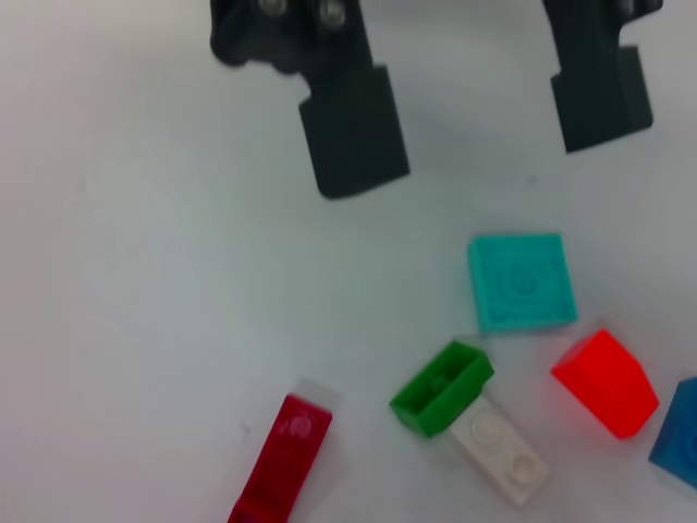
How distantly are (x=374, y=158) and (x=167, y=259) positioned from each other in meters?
0.117

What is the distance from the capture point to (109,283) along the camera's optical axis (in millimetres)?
218

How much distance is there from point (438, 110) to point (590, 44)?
0.328 feet

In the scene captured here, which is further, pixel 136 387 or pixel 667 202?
pixel 667 202

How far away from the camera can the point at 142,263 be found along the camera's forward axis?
22.1 cm

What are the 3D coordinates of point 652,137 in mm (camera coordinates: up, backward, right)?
(52, -269, 120)

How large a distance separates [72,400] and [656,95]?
0.822 feet

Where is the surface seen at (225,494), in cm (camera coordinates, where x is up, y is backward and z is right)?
(-6.9, -20.0, -3.9)

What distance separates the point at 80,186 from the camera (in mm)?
228

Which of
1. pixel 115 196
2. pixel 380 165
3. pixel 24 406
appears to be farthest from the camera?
pixel 115 196

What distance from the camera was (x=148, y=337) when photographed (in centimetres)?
21.3

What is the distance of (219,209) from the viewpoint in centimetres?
23.2

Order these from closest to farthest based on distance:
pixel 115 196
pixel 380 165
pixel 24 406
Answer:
pixel 380 165 < pixel 24 406 < pixel 115 196

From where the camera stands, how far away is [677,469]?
215 mm

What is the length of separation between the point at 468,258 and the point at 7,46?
18.5 centimetres

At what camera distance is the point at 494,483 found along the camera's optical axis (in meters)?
0.206

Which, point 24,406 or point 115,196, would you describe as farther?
point 115,196

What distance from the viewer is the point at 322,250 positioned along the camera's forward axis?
232 millimetres

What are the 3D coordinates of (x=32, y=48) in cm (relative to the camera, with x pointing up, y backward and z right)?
(8.0, -24.4, -11.8)

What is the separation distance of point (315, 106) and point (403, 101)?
0.437 feet

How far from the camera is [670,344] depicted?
0.238 metres

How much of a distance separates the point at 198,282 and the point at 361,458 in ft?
0.257

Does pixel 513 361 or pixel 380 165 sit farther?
pixel 513 361
